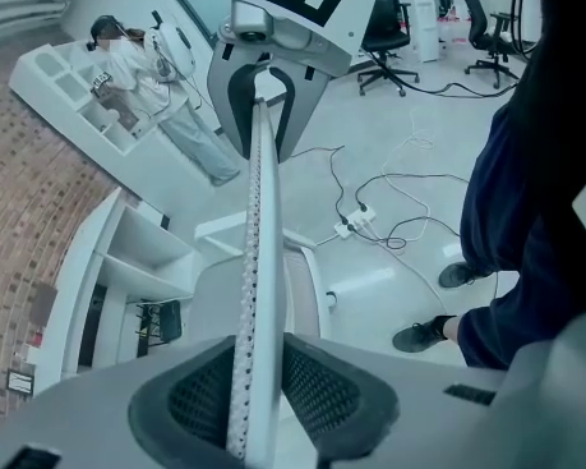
depth from camera for the surface at (367, 233) About 95.3 centimeters.
Tell me which of the surface at (424, 248) and the surface at (317, 199) is more distant from the lens. The surface at (317, 199).
I need the depth offset of the surface at (367, 120) relative to the surface at (413, 220), please. About 50.3 centimeters.
Let me know the depth of the surface at (165, 182). About 134.2 centimeters.
Tell me the distance from the viewpoint to the surface at (102, 156). About 97.1 centimeters.
